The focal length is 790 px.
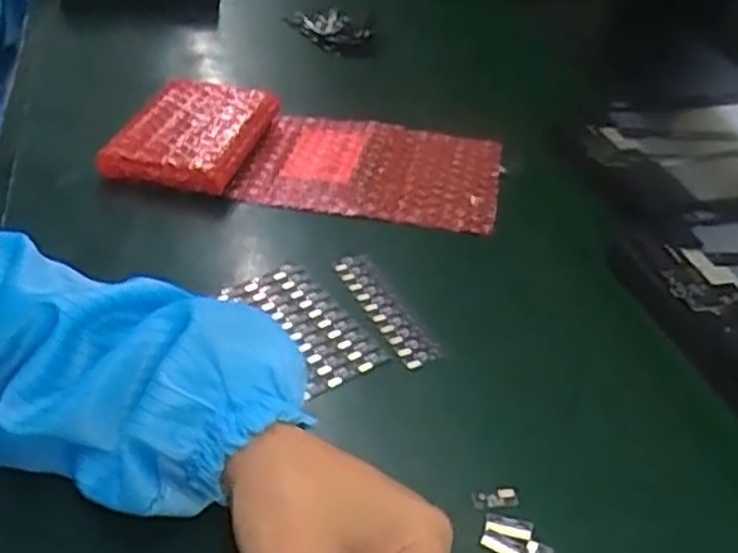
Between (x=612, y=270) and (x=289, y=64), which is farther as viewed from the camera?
(x=289, y=64)

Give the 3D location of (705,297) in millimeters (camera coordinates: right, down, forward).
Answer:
(195, 12, 464)

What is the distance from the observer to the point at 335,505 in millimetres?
284

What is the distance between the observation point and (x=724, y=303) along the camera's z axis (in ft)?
1.52

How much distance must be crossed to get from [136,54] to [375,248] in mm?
409

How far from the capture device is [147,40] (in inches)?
31.26

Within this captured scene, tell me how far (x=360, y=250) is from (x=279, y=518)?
254 mm

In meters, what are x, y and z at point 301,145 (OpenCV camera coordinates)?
(-0.052, -0.100, 0.603)

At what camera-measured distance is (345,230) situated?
0.54 metres

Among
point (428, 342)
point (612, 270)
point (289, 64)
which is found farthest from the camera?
point (289, 64)

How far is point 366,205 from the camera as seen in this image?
0.55m

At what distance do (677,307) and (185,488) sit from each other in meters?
0.30

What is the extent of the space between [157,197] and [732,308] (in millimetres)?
372

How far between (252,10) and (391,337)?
669mm

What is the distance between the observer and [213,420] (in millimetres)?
297

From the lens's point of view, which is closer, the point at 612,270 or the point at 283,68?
the point at 612,270

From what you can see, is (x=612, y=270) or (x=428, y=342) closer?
(x=428, y=342)

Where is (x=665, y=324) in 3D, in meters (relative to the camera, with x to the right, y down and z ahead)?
(0.174, 0.028, 0.470)

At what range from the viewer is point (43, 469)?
1.168ft

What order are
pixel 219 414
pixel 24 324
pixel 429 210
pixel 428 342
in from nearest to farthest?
pixel 219 414 < pixel 24 324 < pixel 428 342 < pixel 429 210

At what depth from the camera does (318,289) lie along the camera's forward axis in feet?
1.56

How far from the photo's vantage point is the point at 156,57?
78.1 centimetres

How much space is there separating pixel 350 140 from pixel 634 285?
0.777ft
